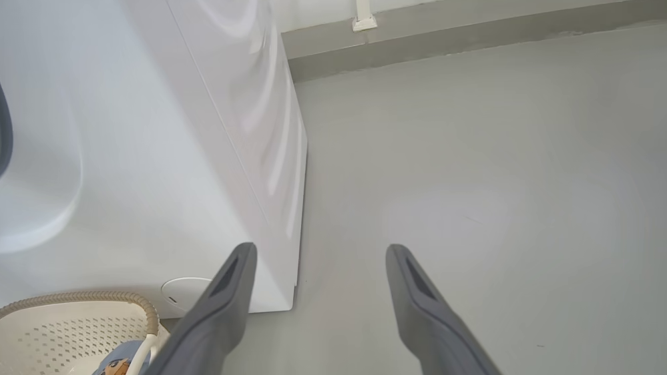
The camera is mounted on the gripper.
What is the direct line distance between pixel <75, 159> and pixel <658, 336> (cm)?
62.6 cm.

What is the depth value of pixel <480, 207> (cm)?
55.8 cm.

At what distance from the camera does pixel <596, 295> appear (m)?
0.412 m.

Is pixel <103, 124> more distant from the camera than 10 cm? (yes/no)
Yes.

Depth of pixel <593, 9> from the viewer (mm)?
914 mm.

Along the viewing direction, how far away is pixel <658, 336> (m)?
0.364 m.

